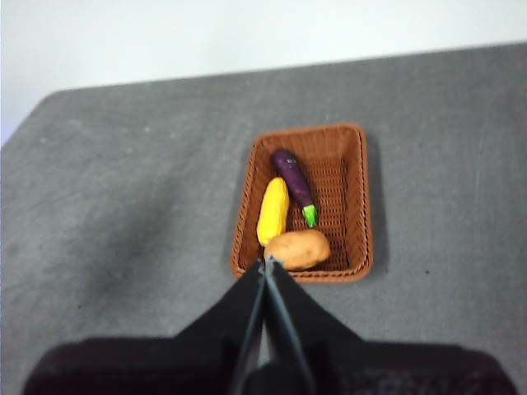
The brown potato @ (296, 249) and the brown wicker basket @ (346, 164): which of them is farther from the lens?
the brown wicker basket
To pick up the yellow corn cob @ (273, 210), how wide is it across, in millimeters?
40 mm
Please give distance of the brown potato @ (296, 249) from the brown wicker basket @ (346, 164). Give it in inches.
8.2 in
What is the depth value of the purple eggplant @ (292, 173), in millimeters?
602 mm
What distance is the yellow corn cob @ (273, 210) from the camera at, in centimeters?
56.3 cm
